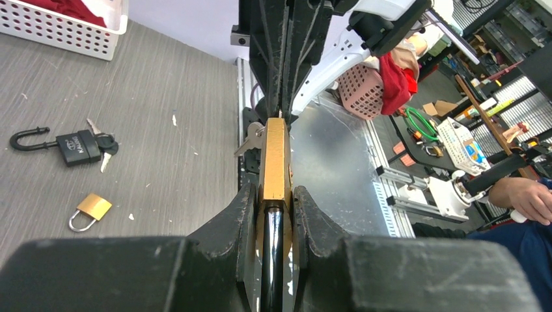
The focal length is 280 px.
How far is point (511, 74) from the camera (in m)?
3.121
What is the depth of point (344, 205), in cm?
75.7
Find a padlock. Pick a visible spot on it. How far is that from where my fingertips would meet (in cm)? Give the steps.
Where the fingertips would meet: at (271, 191), depth ≈ 14.9 cm
Padlock: at (94, 206), depth ≈ 42.3 cm
Ahead = object depth − fingertip depth = 42.3 − 14.9 = 27.4 cm
Right of the fingertips ≈ -27.2 cm
Down from the fingertips ≈ 5.6 cm
Distance = √(ahead² + right² + down²) = √(27.4² + (-27.2)² + 5.6²) = 39.0 cm
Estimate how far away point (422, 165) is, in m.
1.233
